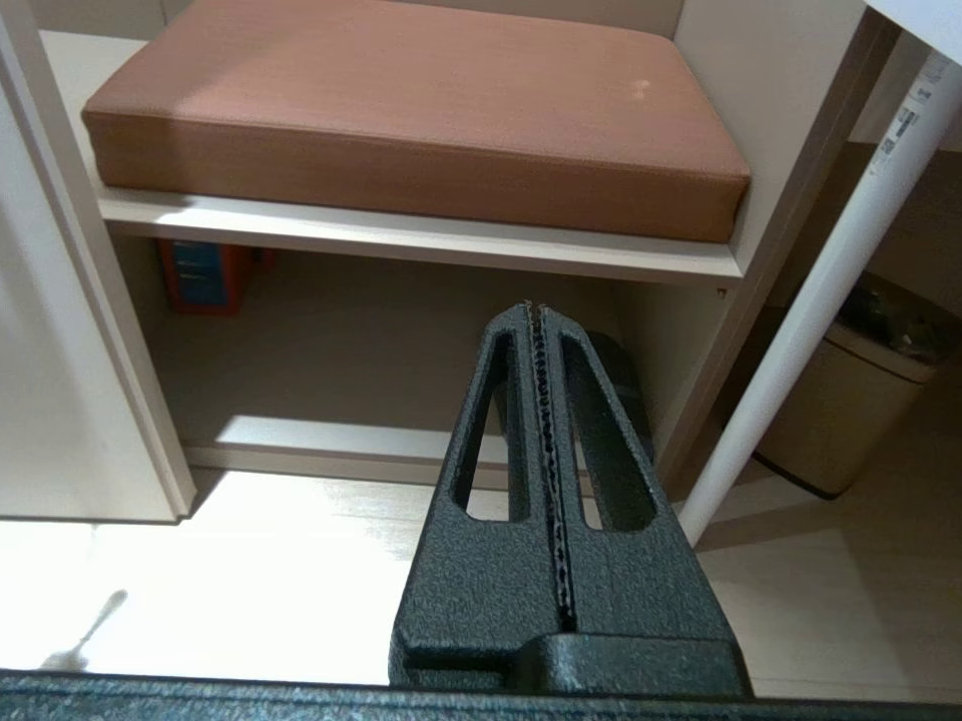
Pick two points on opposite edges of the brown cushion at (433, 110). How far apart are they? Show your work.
Physical size: about 64.9 cm
Opposite edges: (109, 80), (728, 138)
Size in pixels = sqrt((728 - 109)^2 + (138 - 80)^2) = 622 px
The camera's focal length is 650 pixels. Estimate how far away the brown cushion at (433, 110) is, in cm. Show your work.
Distance from the camera = focal length * physical size / size in pixels = 650 * 64.9 / 622 = 67.8 cm
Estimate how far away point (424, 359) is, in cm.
104.7
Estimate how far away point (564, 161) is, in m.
0.647
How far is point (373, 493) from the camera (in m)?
0.926
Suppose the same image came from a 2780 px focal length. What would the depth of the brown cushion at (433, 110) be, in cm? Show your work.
Distance from the camera = focal length * physical size / size in pixels = 2780 * 64.9 / 622 = 290.1 cm
